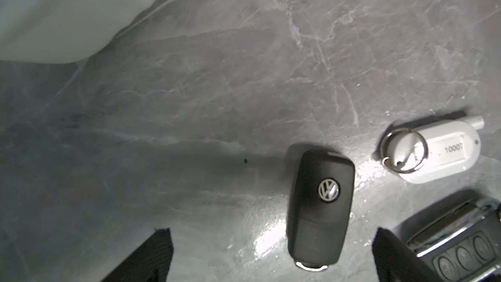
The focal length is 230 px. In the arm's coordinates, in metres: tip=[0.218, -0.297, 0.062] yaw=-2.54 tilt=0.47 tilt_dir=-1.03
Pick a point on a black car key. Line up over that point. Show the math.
Black car key: pixel (319, 206)
Spot straight below the gripper: (275, 194)
Error right in the image ~ 0.025 m
Error up in the image ~ 0.000 m
Image right, in the arm's axes = (cos(yaw), sin(yaw)) = (cos(-2.54), sin(-2.54)) = (-0.824, -0.566)
Image up, in the arm's axes = (-sin(yaw), cos(yaw)) = (0.566, -0.824)
Move = error right * image right + error up * image up = 0.025 * (-0.824, -0.566) + 0.000 * (0.566, -0.824) = (-0.021, -0.014) m
Target = tip + move = (0.218, -0.297) + (-0.021, -0.014) = (0.197, -0.311) m
Distance to move = sqrt((-0.021)**2 + (-0.014)**2) = 0.025 m
Lined up before the move (within 0.02 m)? 0.025 >= 0.02, so no
